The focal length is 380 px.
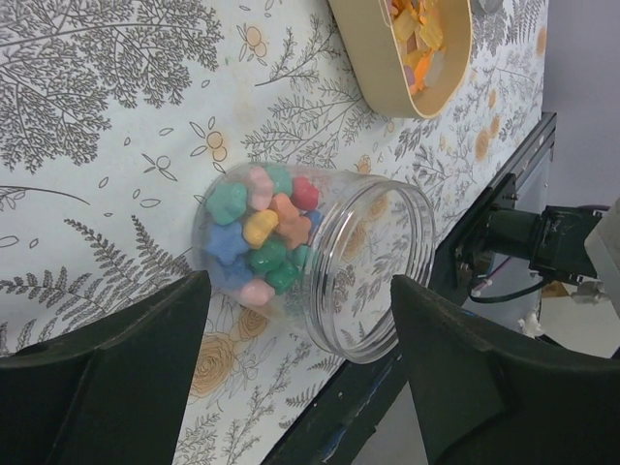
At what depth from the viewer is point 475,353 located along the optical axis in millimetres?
78

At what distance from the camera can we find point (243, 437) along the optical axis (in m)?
0.271

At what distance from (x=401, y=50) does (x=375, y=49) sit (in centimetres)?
4.7

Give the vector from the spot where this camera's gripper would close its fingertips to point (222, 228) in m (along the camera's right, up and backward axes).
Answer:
(-0.040, 0.022, -0.045)

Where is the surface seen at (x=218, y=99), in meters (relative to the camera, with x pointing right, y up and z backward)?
(-0.044, 0.072, -0.200)

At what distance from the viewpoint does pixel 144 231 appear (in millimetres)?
187

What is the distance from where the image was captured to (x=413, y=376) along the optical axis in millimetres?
120

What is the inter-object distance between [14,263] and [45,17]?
9.6 cm

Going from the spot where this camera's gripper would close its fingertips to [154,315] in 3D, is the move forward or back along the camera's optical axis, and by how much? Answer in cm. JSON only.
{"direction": "back", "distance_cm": 5.2}

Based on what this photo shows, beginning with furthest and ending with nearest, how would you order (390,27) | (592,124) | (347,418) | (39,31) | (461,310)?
(592,124)
(347,418)
(390,27)
(39,31)
(461,310)

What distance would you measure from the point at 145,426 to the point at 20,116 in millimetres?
126

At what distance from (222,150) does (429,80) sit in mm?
188

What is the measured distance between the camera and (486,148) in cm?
47.4

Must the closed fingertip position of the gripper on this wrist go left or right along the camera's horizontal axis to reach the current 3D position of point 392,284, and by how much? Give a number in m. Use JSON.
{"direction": "right", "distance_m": 0.037}

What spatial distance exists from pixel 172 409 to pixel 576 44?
724 millimetres

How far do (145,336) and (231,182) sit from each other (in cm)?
12.5

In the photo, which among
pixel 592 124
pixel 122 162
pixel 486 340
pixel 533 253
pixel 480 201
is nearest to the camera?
pixel 486 340

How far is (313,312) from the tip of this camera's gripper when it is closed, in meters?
0.015

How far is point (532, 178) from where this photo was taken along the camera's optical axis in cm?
64.5

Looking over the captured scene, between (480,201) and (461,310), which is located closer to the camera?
(461,310)

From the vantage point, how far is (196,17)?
0.597ft

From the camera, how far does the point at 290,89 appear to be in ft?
0.763

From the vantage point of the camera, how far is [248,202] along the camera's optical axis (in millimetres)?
194

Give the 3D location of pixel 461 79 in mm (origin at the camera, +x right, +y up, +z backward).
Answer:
(124, 122, -293)

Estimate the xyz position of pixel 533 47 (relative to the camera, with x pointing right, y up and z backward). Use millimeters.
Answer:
(317, 258, -515)

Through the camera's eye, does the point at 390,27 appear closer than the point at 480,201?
Yes

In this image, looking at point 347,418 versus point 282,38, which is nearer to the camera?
point 282,38
